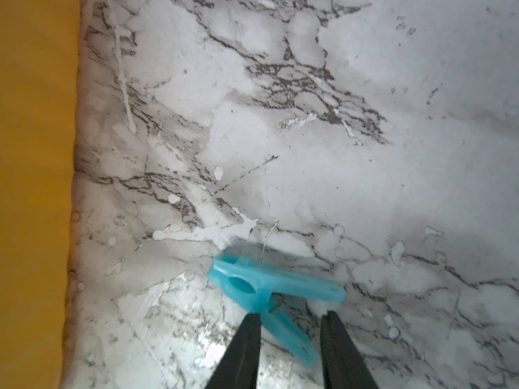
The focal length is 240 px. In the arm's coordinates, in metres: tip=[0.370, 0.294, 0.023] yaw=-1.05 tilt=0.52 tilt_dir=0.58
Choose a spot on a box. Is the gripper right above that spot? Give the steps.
Box: at (14, 171)
Where the gripper would land: (293, 318)
Offset right in the picture ≈ -0.093 m
Offset up in the picture ≈ 0.055 m
Picture right, in the arm's axes = (cos(yaw), sin(yaw)) = (cos(-1.05), sin(-1.05)) = (0.498, -0.867)
Picture up, in the arm's axes = (-sin(yaw), cos(yaw)) = (0.867, 0.498)
Move = offset right × picture right + offset up × picture up = -0.093 × (0.498, -0.867) + 0.055 × (0.867, 0.498) = (0.001, 0.108) m
Goal = tip + move = (0.370, 0.294) + (0.001, 0.108) = (0.371, 0.402) m
Length of the move = √(0.001² + 0.108²) = 0.108 m
Lined up (within 0.02 m)? 0.108 ≥ 0.02, so no
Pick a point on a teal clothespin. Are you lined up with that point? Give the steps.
Teal clothespin: at (254, 281)
Where the gripper would land: (293, 318)
Offset right in the picture ≈ -0.016 m
Offset up in the picture ≈ 0.016 m
Picture right, in the arm's axes = (cos(yaw), sin(yaw)) = (cos(-1.05), sin(-1.05)) = (0.498, -0.867)
Picture up, in the arm's axes = (-sin(yaw), cos(yaw)) = (0.867, 0.498)
Move = offset right × picture right + offset up × picture up = -0.016 × (0.498, -0.867) + 0.016 × (0.867, 0.498) = (0.006, 0.022) m
Goal = tip + move = (0.370, 0.294) + (0.006, 0.022) = (0.376, 0.316) m
Length of the move = √(0.006² + 0.022²) = 0.023 m
Lined up (within 0.02 m)? 0.023 ≥ 0.02, so no
